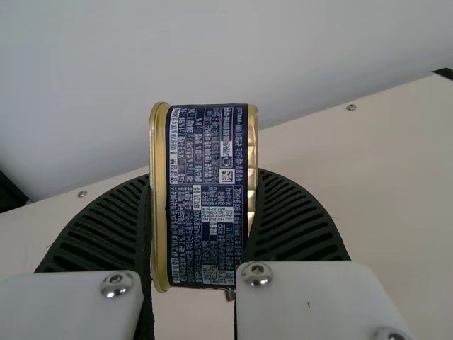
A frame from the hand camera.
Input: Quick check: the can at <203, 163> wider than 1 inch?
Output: yes
